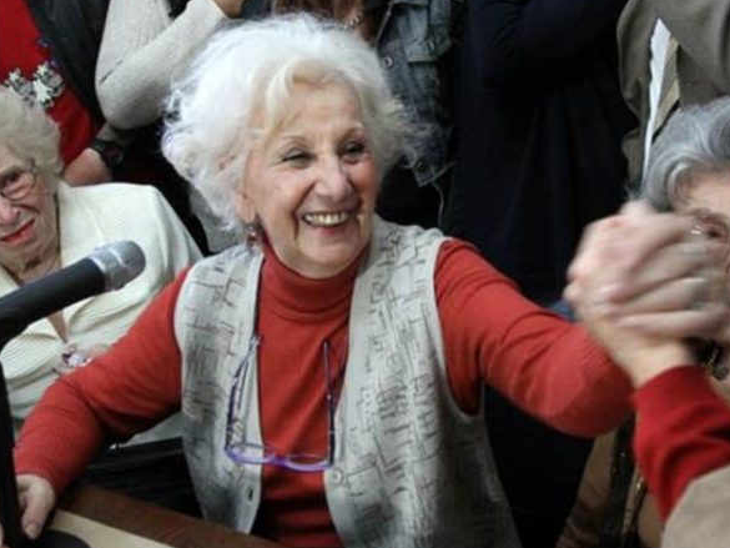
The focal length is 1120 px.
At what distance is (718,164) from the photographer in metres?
1.79

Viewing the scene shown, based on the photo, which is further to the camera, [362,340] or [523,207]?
[523,207]

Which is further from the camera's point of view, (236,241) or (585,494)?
(236,241)

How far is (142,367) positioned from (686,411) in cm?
127

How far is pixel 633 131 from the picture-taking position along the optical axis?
2395 millimetres

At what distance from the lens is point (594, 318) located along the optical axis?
1.02 metres

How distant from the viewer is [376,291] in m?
1.88

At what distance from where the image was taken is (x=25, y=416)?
95.2 inches

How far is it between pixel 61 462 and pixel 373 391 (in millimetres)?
517

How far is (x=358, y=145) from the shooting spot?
1917 millimetres

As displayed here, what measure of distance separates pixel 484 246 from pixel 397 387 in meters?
0.84

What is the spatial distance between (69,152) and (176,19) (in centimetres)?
50

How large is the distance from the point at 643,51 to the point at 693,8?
1.43 feet

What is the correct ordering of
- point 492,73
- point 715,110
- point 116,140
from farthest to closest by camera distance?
1. point 116,140
2. point 492,73
3. point 715,110

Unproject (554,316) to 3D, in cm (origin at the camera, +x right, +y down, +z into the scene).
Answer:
(29, 6, 169)

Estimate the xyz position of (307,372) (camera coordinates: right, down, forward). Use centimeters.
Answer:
(-10, 17, 191)

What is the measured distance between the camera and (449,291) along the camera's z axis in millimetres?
1830

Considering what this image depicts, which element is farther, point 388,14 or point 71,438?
point 388,14

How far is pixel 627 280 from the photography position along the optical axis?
1.00 meters

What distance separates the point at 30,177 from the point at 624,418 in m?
1.50

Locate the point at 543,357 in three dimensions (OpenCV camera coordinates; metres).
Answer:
(0.26, 0.12, 1.59)

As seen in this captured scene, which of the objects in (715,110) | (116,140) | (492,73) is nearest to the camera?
(715,110)

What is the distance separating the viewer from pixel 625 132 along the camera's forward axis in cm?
243
